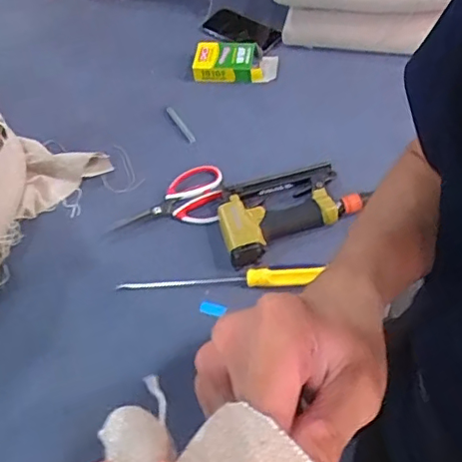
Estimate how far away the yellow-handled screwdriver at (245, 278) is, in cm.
77.7
